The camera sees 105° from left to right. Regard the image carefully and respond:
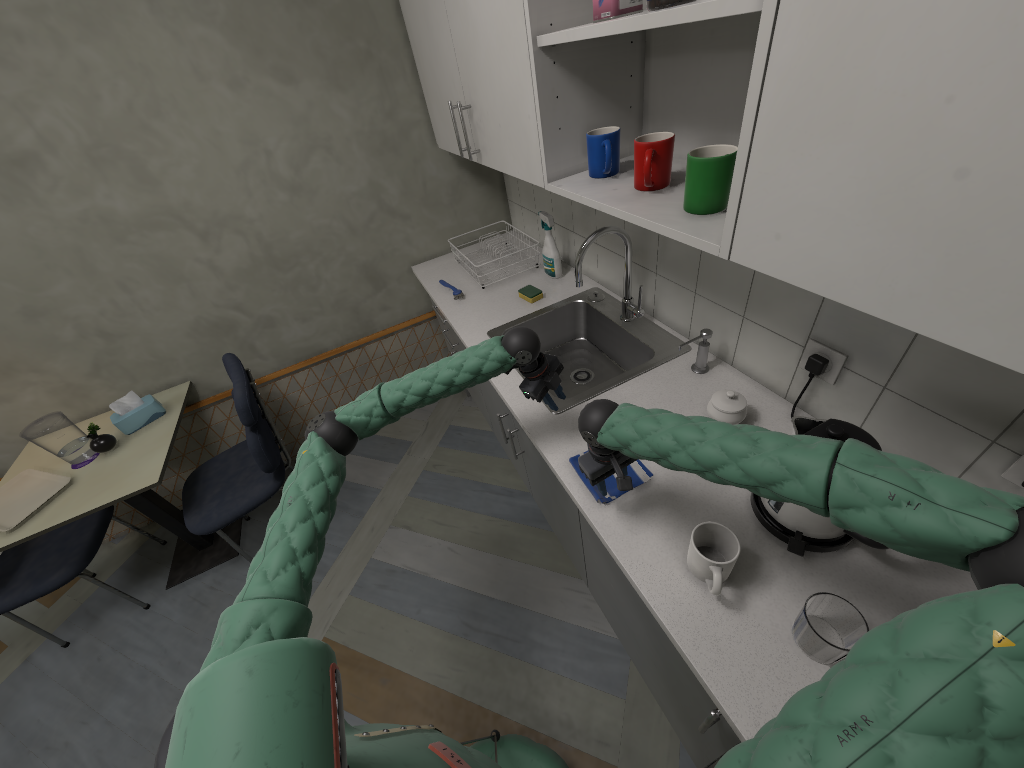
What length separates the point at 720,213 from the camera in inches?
27.96

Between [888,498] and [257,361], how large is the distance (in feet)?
7.891

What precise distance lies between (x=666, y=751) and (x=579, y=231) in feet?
6.005

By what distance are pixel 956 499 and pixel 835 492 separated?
8.5 centimetres

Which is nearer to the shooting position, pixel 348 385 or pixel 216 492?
pixel 216 492

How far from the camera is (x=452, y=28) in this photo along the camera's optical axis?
1.163m

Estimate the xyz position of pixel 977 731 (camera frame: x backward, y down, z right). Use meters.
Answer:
(-0.282, 0.248, 0.333)

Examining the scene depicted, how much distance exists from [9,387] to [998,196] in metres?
2.917

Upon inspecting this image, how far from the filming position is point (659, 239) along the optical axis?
1.215m

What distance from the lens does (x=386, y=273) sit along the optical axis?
6.890ft

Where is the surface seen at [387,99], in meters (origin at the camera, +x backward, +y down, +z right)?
(-1.698, -1.225, -0.536)

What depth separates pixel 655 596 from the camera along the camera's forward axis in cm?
74.7

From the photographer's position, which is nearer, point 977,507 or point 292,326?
point 977,507

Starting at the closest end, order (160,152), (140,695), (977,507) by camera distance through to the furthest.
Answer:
(977,507), (160,152), (140,695)

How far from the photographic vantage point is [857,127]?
1.338ft

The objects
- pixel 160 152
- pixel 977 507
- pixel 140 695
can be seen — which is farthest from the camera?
pixel 140 695

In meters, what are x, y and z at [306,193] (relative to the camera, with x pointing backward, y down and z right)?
(-1.760, -0.850, -0.917)

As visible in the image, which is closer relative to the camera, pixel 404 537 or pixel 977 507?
pixel 977 507

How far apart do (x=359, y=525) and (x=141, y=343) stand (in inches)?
51.75

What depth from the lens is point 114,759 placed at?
1.481 meters

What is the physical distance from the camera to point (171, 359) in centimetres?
189.5

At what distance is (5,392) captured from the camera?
5.570ft

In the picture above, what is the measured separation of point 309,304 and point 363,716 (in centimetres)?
179.4
